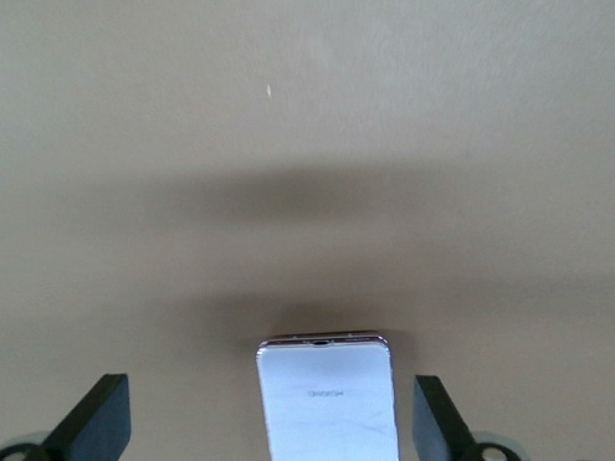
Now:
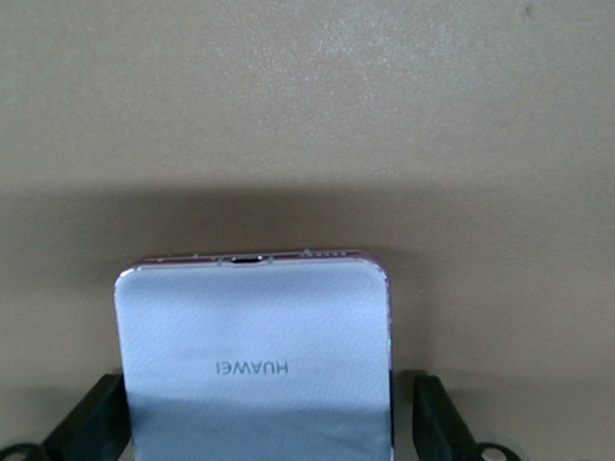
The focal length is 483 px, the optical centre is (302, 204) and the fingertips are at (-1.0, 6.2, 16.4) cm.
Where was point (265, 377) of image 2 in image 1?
[332, 398]
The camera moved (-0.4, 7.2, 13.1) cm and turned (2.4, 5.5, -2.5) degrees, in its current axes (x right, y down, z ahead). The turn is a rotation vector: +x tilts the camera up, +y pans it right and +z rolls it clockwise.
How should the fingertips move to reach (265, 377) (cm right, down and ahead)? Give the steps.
Same point in image 1: (332, 398)
Lens distortion: small
Corrected for the turn = (332, 398) rotated by (-2.4, -5.5, 2.5) degrees = (277, 422)
Parallax in y = 422 − 377 = 45 px
Pixels from centre = 422 − 204 = 218 px
Depth = (focal length × move down − pixels from centre × move ahead) ÷ parallax = (483 × 7.2 − 218 × 13.1) ÷ 45 = (3477.6 − 2855.8) ÷ 45 = 621.8 ÷ 45 = 13.8 cm
Right of the camera = (x − centre x) × depth ÷ focal length = (265 − 302) × 13.8 ÷ 483 = -1.1 cm
Down from the camera = (y − centre y) × depth ÷ focal length = (377 − 204) × 13.8 ÷ 483 = 4.9 cm
From the fingertips = (right, down, depth) − fingertips = (-1.1, 4.9, 13.8) − (-1.0, 6.2, 16.4) = (-0.1, -1.3, -2.6) cm
Between the fingers? maybe
